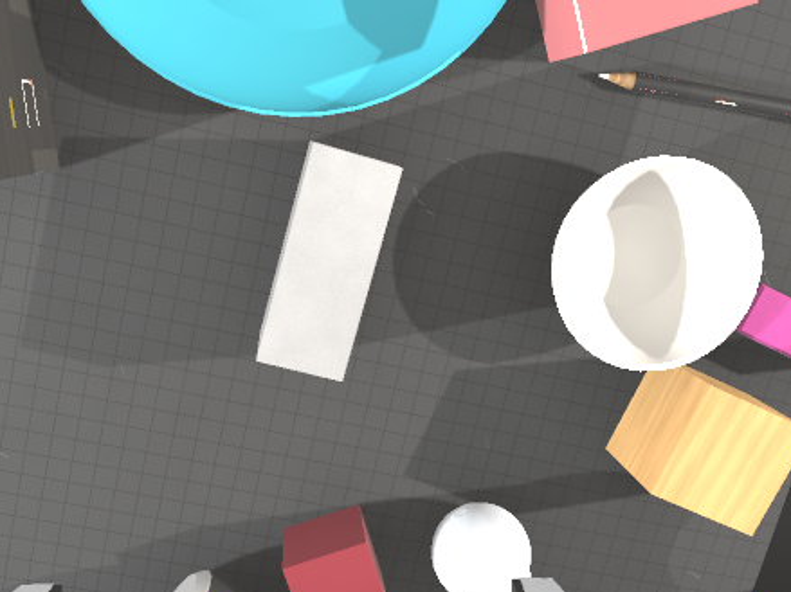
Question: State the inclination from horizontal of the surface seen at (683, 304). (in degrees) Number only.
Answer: 48

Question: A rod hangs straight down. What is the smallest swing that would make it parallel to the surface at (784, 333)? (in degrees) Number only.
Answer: 90

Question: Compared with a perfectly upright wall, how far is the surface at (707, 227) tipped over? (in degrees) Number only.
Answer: 39

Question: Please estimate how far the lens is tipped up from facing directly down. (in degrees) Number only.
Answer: 13

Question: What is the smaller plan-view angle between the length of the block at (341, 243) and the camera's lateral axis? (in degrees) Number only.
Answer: 74

